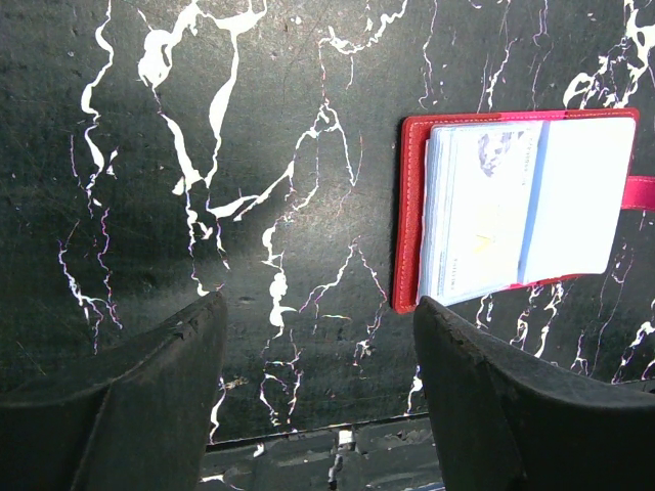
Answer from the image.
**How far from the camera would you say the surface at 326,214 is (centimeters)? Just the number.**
21.2

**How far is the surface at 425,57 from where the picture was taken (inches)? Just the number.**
8.1

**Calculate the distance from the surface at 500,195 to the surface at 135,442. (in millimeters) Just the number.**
207

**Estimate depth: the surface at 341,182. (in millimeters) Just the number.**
210

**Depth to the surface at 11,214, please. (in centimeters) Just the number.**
16.5

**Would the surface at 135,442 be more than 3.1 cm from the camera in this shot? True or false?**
true

